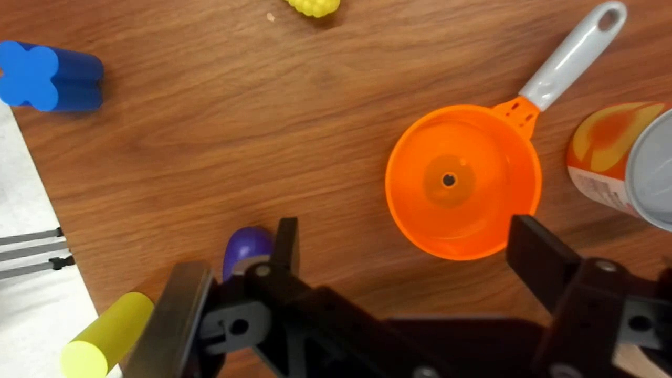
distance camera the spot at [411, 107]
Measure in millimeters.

Approximately 250 mm.

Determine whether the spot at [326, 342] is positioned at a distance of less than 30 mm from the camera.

No.

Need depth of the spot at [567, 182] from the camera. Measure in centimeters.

Approximately 25.5 cm.

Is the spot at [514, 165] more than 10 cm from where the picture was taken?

Yes.

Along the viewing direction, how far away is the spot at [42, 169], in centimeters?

Approximately 27.3 cm.

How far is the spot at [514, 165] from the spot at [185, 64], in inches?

Approximately 8.7 in.

